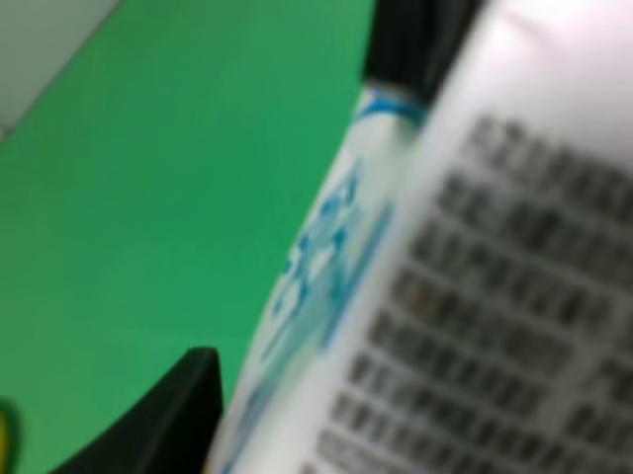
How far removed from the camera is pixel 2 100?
1.102 ft
